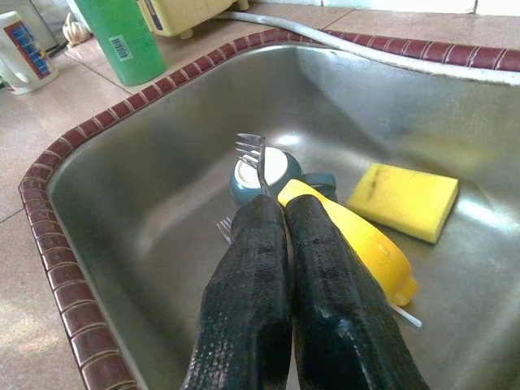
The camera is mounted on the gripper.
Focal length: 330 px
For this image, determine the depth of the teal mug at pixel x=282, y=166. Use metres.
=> 0.316 metres
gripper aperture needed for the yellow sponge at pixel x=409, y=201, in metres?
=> 0.091 metres
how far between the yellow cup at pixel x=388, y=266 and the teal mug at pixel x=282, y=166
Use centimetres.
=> 13.3 centimetres
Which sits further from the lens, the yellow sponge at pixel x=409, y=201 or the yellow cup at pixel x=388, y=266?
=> the yellow sponge
